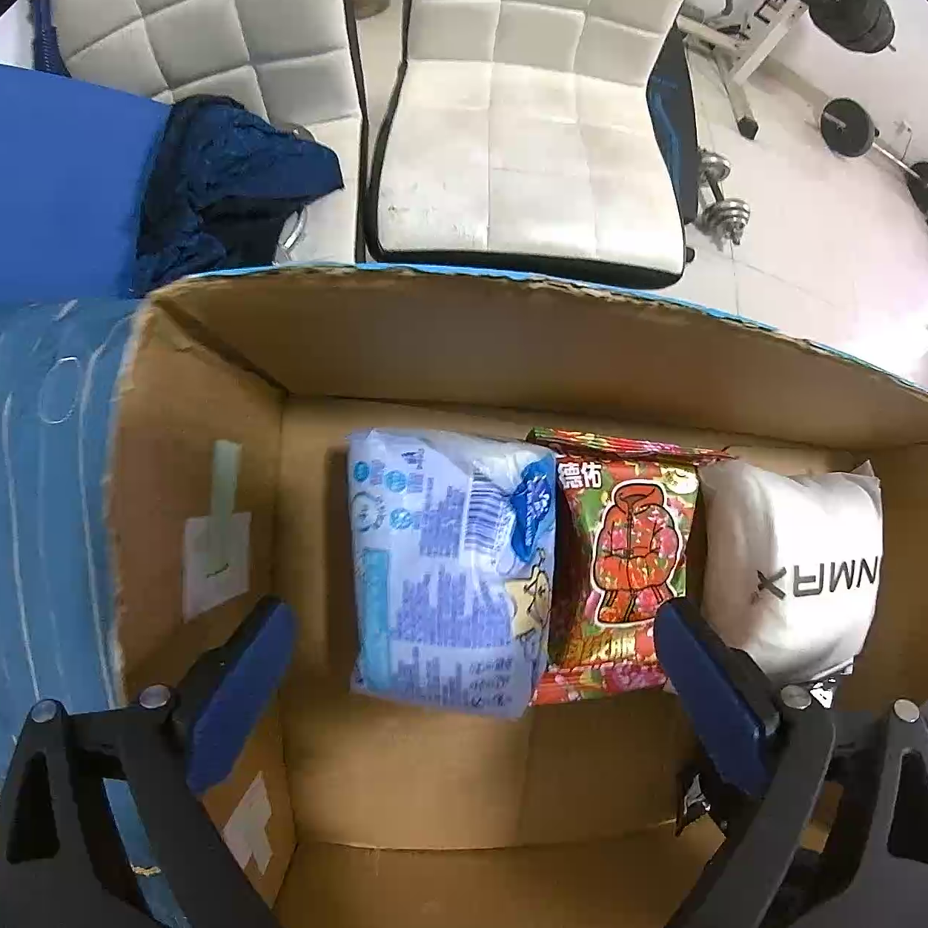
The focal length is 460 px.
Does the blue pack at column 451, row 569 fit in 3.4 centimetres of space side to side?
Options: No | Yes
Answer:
No
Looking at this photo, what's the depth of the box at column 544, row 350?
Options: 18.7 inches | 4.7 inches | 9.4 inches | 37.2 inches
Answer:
4.7 inches
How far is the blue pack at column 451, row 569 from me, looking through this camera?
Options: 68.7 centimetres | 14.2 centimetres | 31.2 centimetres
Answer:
14.2 centimetres
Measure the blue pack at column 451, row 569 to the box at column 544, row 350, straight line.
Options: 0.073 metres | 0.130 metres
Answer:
0.073 metres
